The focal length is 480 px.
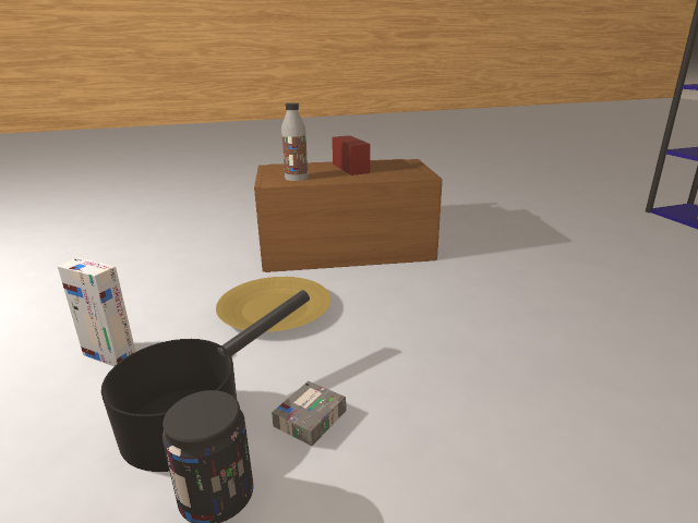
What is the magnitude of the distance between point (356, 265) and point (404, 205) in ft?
0.62

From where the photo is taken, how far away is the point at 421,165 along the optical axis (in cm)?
127.8

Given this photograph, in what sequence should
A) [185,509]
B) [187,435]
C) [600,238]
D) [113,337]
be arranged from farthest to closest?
1. [600,238]
2. [113,337]
3. [185,509]
4. [187,435]

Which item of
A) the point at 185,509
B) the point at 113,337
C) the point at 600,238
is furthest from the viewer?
the point at 600,238

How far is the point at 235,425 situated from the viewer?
1.757 ft

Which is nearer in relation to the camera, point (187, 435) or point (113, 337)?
point (187, 435)

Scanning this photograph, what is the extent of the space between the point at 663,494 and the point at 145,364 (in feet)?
2.35

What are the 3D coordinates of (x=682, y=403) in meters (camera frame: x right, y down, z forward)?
(0.509, 0.216, 0.728)

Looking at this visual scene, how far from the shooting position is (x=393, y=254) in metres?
1.21

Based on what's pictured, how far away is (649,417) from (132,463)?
0.73 m

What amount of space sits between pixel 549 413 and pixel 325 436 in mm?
333

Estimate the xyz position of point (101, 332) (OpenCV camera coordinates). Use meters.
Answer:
(-0.413, 0.119, 0.821)

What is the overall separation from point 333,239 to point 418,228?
8.28 inches

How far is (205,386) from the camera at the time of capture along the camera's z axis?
2.545 feet

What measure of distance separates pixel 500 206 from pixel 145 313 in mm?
1153

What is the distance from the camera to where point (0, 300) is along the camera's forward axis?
1.08 metres

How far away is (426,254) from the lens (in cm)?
121.7

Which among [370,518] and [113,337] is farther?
[113,337]

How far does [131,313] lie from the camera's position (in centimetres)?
101.2

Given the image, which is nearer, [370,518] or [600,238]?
[370,518]

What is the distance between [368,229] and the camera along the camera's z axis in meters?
1.17

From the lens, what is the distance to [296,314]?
98.8 centimetres

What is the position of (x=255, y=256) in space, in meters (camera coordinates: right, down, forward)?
(-0.243, -0.014, 1.271)
